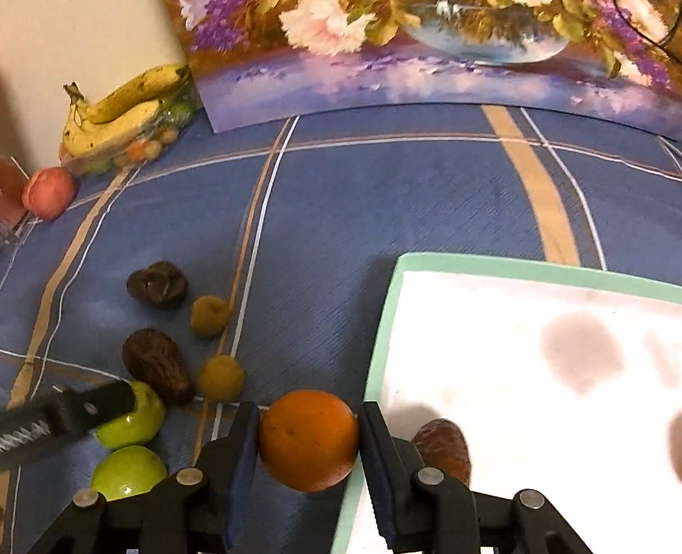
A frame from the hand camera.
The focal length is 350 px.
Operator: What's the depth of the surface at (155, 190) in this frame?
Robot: About 31.0 cm
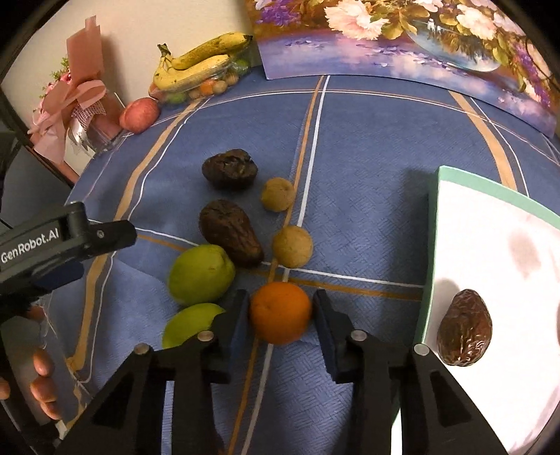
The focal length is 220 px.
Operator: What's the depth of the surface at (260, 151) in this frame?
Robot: About 19.0 cm
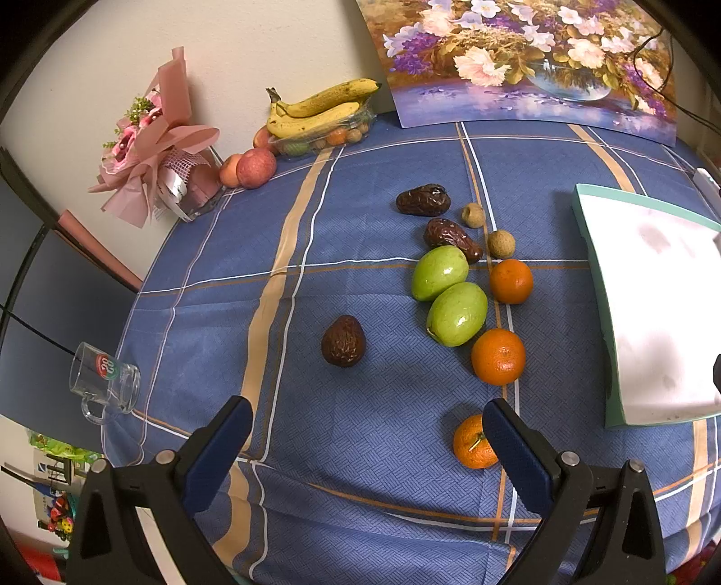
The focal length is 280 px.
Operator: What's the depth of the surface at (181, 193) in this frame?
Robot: About 36.1 cm
